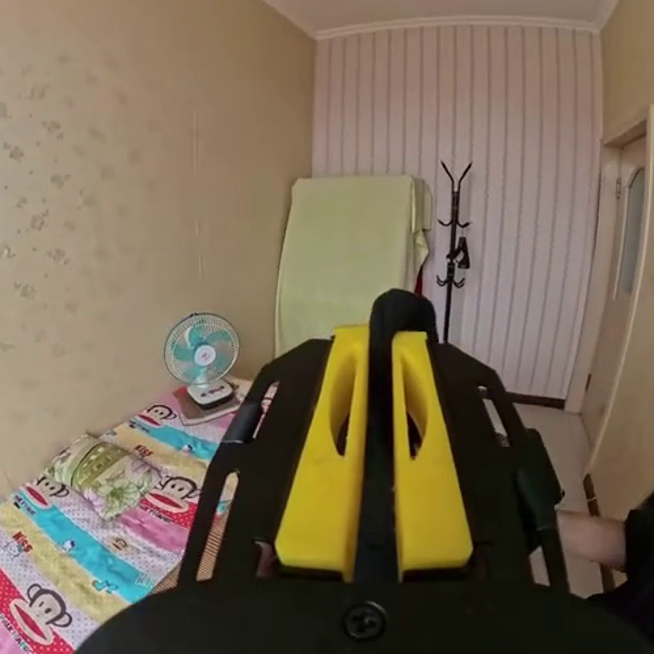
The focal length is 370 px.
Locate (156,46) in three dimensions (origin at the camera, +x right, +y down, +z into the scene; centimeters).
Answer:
(-89.9, -137.1, 144.3)

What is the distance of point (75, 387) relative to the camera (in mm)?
1453

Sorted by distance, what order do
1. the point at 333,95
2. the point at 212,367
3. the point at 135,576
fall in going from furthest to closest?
1. the point at 333,95
2. the point at 212,367
3. the point at 135,576

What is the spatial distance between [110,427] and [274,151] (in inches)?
77.53

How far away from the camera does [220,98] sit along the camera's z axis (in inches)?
74.31

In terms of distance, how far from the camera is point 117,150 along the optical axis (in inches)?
57.25

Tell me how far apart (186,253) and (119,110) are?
2.668 ft

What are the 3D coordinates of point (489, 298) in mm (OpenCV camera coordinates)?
(1167, -213, 2487)

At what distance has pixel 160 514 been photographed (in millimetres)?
1182

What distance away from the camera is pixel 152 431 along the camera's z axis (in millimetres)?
1645

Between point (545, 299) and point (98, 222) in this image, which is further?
point (545, 299)

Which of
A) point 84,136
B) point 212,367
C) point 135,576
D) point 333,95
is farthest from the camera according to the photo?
point 333,95

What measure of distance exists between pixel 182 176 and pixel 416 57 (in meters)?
1.81

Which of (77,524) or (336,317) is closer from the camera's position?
(77,524)

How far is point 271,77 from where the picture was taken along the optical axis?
86.42 inches

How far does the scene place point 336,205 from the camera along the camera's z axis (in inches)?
98.50

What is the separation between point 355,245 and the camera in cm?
247.4

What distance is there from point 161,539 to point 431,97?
2.89m

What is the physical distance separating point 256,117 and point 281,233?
0.83m

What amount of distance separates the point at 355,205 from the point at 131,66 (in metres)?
1.61

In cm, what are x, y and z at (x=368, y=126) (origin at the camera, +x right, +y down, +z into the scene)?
(26.9, -146.8, 247.1)

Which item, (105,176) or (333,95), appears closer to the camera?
(105,176)

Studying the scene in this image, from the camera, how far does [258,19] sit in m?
1.95
